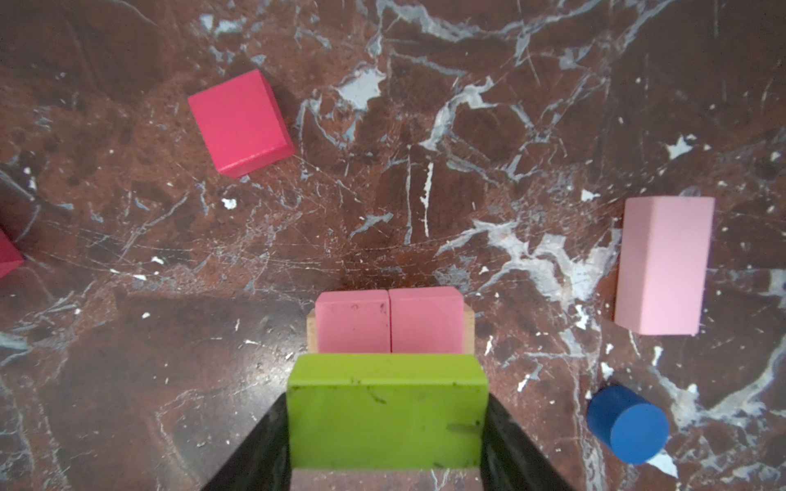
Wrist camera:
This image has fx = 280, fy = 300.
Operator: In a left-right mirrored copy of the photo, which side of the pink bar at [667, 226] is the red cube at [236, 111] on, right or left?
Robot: right
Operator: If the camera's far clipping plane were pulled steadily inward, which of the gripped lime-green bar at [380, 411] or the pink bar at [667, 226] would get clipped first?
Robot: the pink bar
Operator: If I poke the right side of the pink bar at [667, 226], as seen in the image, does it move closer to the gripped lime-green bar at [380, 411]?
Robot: yes
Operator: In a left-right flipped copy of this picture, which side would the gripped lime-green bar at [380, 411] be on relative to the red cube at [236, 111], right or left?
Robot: left
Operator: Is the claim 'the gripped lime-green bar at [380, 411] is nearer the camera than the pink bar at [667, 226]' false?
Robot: no
